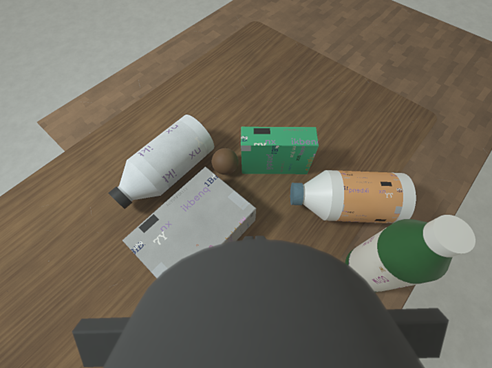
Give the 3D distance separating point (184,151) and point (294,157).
roughly 15.1 cm
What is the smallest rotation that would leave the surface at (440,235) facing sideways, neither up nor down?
roughly 89 degrees
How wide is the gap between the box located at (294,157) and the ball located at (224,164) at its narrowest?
roughly 0.5 cm
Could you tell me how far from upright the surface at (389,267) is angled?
roughly 0 degrees
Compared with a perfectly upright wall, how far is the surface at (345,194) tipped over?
roughly 68 degrees
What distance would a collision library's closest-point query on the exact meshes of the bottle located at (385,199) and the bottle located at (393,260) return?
roughly 2.4 cm
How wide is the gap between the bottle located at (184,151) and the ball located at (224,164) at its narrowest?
roughly 0.8 cm
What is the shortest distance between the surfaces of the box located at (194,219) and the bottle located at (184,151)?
roughly 2.5 cm
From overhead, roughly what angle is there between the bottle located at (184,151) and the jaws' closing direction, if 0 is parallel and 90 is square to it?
roughly 47 degrees
